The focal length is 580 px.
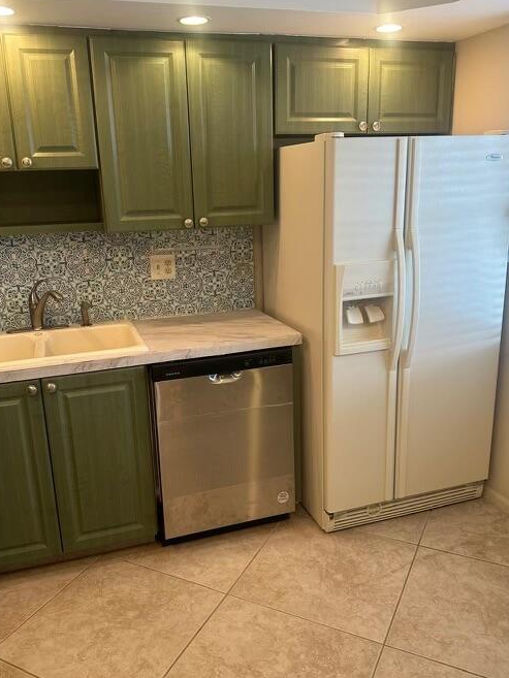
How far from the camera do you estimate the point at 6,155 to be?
2.26 m

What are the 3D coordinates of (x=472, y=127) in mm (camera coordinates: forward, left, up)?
(2746, -1032, 1003)

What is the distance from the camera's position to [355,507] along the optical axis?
8.57 feet

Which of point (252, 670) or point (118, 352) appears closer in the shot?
point (252, 670)

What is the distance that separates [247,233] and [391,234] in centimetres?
90

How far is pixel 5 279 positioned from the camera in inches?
104

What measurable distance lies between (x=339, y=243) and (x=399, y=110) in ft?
2.98

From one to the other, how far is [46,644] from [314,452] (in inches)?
51.2

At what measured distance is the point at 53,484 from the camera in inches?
90.4

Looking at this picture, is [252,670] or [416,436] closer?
[252,670]

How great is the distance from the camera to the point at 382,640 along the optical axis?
2.01 metres

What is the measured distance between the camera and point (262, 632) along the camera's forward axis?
80.9 inches

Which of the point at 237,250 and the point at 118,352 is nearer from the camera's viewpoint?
the point at 118,352

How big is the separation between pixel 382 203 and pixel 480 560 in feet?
5.03

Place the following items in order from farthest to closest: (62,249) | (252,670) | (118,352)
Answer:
(62,249) > (118,352) > (252,670)

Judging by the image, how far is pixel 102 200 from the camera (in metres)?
2.43

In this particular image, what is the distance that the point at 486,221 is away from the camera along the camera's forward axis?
248cm

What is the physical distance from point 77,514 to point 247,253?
151cm

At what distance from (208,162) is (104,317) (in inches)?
35.5

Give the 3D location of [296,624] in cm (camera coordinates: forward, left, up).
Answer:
(209, -15, -104)

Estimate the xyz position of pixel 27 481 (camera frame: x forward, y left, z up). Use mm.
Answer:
(2261, 895, -561)

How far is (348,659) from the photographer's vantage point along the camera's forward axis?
193 cm

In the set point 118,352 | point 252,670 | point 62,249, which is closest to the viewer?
point 252,670
